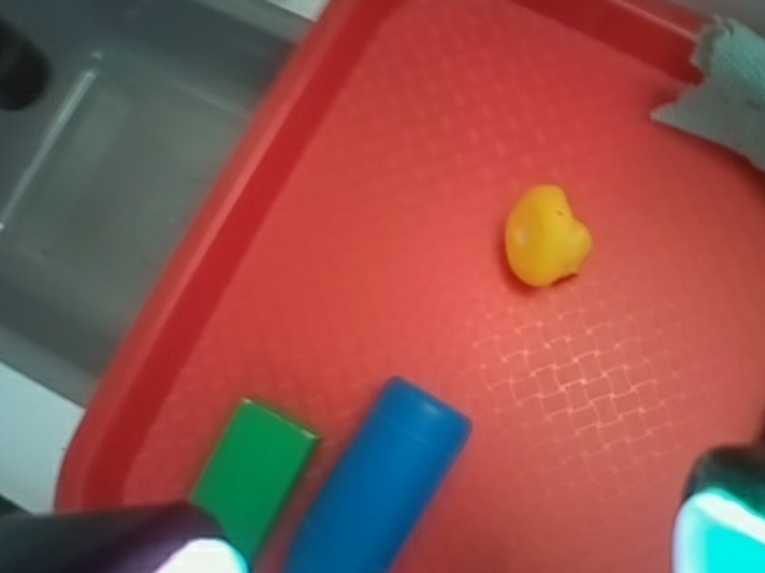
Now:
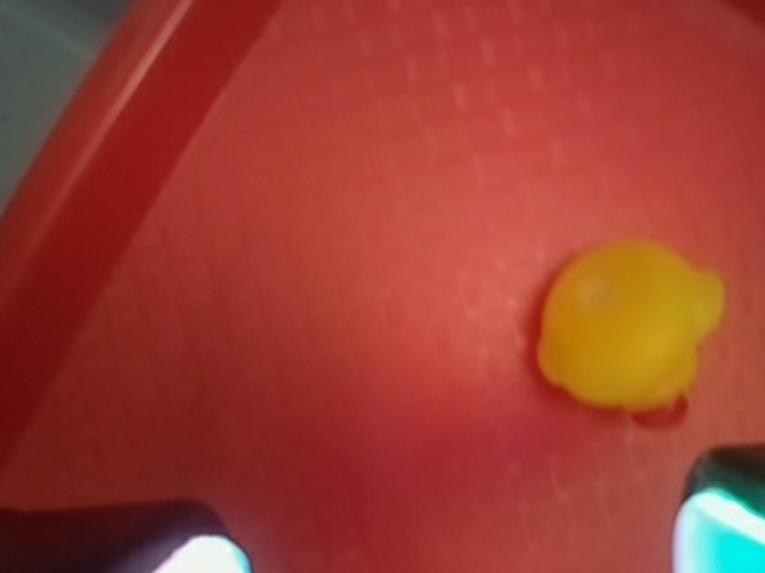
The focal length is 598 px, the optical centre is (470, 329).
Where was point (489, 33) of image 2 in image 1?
[472, 68]
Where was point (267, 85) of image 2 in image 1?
[353, 101]
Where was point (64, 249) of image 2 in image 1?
[248, 185]
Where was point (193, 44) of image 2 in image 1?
[315, 79]
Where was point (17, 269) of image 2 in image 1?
[225, 193]
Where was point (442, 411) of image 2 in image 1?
[458, 267]
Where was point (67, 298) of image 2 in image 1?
[247, 214]
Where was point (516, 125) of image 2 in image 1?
[490, 114]
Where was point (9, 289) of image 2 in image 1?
[221, 204]
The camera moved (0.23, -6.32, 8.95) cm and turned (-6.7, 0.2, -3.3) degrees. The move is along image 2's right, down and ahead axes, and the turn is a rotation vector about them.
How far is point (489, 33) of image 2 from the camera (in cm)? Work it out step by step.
Match in image 1: (472, 68)
Lens distortion: small
Corrected for the turn = (472, 68) rotated by (6.7, -0.2, 3.3) degrees = (488, -20)
Shift in y = -20 - 33 = -53 px
Pixels from centre = -20 - 329 = -349 px
Depth = (focal length * move down - pixels from centre * move ahead) / shift = (598 * (-6.32) - (-349) * 8.95) / (-53) = (-3779.36 - (-3123.55)) / (-53) = -655.81 / (-53) = 12.4 cm
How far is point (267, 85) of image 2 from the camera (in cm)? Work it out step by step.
Match in image 1: (353, 101)
Lens distortion: small
Corrected for the turn = (353, 101) rotated by (6.7, -0.2, 3.3) degrees = (361, 10)
Shift in x = 361 - 267 = 94 px
Pixels from centre = 361 - 470 = -109 px
Depth = (focal length * move right - pixels from centre * move ahead) / shift = (598 * 0.23 - (-109) * 8.95) / 94 = (137.54 - (-975.55)) / 94 = 1113.09 / 94 = 11.8 cm
